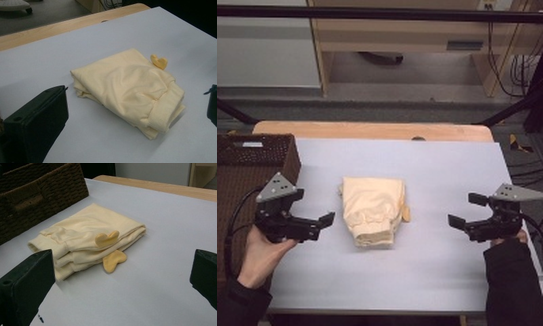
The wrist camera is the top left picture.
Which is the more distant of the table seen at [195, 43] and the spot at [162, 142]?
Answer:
the table seen at [195, 43]
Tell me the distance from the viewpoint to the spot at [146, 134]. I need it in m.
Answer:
about 0.241 m
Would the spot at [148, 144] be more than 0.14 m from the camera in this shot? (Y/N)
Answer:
Y
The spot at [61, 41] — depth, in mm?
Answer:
about 403 mm
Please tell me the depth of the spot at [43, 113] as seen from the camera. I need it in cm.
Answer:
about 6.7 cm
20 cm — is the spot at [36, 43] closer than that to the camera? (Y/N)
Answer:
N
